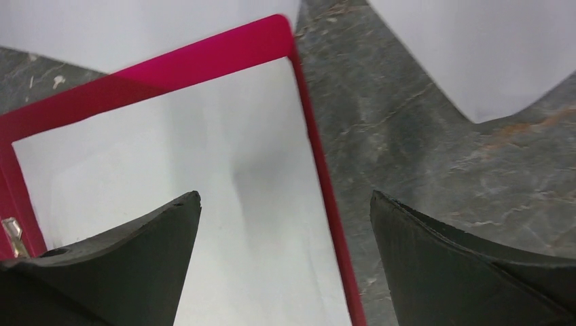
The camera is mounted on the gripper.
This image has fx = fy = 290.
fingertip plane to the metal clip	2 centimeters
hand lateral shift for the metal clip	21 centimeters left
